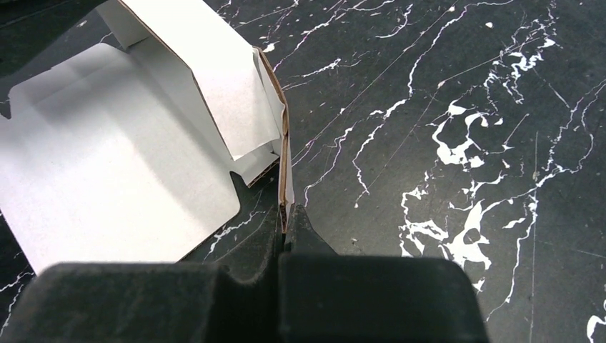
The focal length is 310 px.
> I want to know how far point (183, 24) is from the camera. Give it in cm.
12.5 centimetres
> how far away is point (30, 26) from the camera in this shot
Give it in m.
0.120 metres
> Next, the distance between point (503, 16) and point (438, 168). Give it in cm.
12.5 centimetres
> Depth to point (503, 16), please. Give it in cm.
20.5 centimetres
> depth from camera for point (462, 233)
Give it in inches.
6.0 inches
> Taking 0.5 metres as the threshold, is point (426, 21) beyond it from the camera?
no
